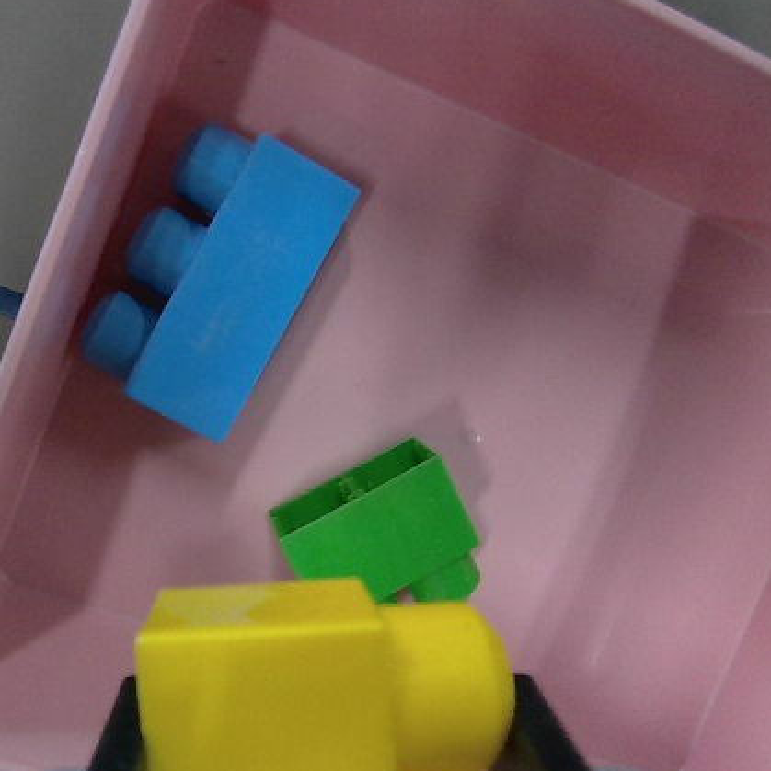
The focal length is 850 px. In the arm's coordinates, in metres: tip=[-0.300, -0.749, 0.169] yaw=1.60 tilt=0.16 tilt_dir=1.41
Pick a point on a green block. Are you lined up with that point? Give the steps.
Green block: pixel (389, 525)
Going straight down, the gripper lands at: (335, 709)
Error right in the picture ≈ 0.049 m
Error up in the picture ≈ -0.003 m
Picture right, in the arm's axes = (cos(yaw), sin(yaw)) = (cos(1.60), sin(1.60)) = (-0.029, 1.000)
Picture up, in the arm's axes = (-sin(yaw), cos(yaw)) = (-1.000, -0.029)
Move = error right × picture right + error up × picture up = 0.049 × (-0.029, 1.000) + (-0.003) × (-1.000, -0.029) = (0.002, 0.049) m
Goal = tip + move = (-0.300, -0.749) + (0.002, 0.049) = (-0.298, -0.700) m
Length of the move = √(0.002² + 0.049²) = 0.049 m
Lined up (within 0.02 m)? 0.049 ≥ 0.02, so no
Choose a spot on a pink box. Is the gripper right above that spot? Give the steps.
Pink box: pixel (586, 282)
Going straight down, the gripper lands at: (335, 709)
Error right in the picture ≈ 0.136 m
Error up in the picture ≈ 0.080 m
Picture right, in the arm's axes = (cos(yaw), sin(yaw)) = (cos(1.60), sin(1.60)) = (-0.029, 1.000)
Picture up, in the arm's axes = (-sin(yaw), cos(yaw)) = (-1.000, -0.029)
Move = error right × picture right + error up × picture up = 0.136 × (-0.029, 1.000) + 0.080 × (-1.000, -0.029) = (-0.084, 0.134) m
Goal = tip + move = (-0.300, -0.749) + (-0.084, 0.134) = (-0.384, -0.615) m
Length of the move = √((-0.084)² + 0.134²) = 0.158 m
Lined up (within 0.02 m)? 0.158 ≥ 0.02, so no
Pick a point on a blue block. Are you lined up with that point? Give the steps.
Blue block: pixel (238, 276)
Going straight down, the gripper lands at: (335, 709)
Error right in the picture ≈ -0.003 m
Error up in the picture ≈ 0.083 m
Picture right, in the arm's axes = (cos(yaw), sin(yaw)) = (cos(1.60), sin(1.60)) = (-0.029, 1.000)
Picture up, in the arm's axes = (-sin(yaw), cos(yaw)) = (-1.000, -0.029)
Move = error right × picture right + error up × picture up = -0.003 × (-0.029, 1.000) + 0.083 × (-1.000, -0.029) = (-0.083, -0.005) m
Goal = tip + move = (-0.300, -0.749) + (-0.083, -0.005) = (-0.383, -0.754) m
Length of the move = √((-0.083)² + (-0.005)²) = 0.083 m
Lined up (within 0.02 m)? 0.083 ≥ 0.02, so no
